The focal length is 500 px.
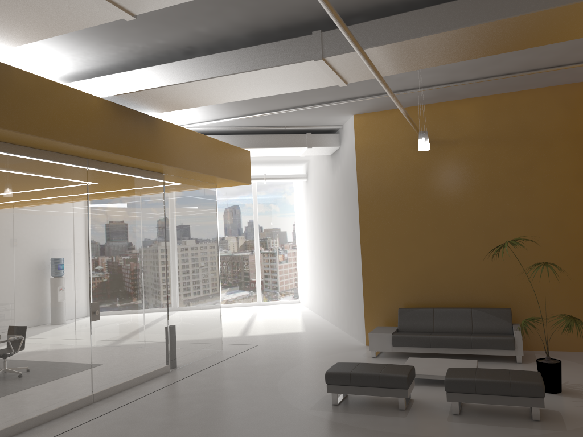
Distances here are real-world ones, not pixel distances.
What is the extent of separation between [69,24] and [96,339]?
13.5ft

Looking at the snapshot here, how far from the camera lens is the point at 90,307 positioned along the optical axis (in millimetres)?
6804

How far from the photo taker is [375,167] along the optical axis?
9.76 metres

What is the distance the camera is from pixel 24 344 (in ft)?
19.1

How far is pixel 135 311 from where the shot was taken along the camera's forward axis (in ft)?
25.0

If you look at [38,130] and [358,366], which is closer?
[38,130]

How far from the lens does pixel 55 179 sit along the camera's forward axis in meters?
6.38

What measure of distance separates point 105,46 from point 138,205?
2529mm

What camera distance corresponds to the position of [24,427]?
5735mm

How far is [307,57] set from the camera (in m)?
5.64

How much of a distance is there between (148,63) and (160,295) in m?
3.63

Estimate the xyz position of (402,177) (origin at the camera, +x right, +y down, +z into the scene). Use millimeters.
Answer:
(2106, -781, 9552)

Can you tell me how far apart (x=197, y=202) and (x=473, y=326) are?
5.34 meters

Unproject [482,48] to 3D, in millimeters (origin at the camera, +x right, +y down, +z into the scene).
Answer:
(2119, -1892, 5602)

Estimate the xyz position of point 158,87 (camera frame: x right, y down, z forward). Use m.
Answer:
(-1.68, -1.66, 6.40)

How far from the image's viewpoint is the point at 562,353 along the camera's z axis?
829 centimetres

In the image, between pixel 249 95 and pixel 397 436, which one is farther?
pixel 249 95

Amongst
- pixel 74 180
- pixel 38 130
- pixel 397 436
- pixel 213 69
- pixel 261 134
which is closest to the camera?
pixel 397 436

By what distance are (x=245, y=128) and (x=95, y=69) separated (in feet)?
13.1

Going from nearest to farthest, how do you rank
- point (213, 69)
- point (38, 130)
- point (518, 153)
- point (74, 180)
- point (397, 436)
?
point (397, 436)
point (38, 130)
point (213, 69)
point (74, 180)
point (518, 153)

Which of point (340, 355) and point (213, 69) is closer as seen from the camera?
point (213, 69)

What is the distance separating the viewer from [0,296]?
18.3 ft

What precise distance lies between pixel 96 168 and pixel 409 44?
14.7 ft
